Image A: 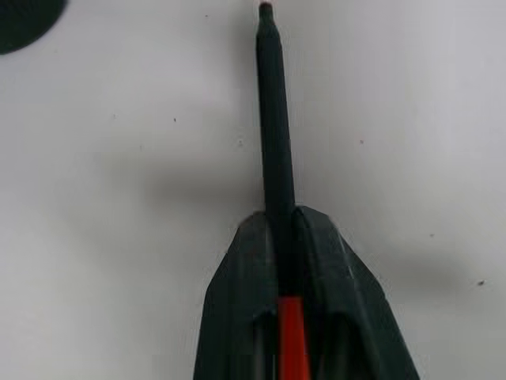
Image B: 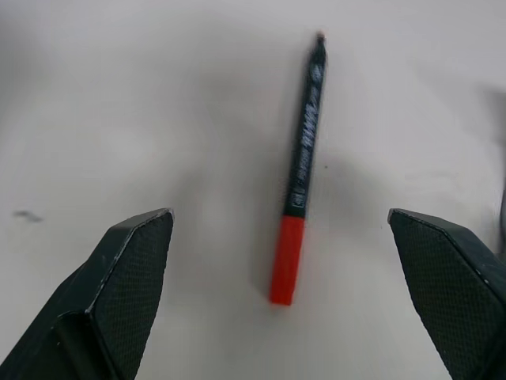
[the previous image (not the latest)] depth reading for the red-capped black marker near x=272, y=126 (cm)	9.7
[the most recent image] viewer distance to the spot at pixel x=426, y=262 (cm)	8.0
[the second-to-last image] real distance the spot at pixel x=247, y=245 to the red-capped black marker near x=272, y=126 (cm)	4.2
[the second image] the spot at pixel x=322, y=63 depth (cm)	15.5
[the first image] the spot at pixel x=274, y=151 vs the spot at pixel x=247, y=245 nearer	spot at pixel x=247, y=245
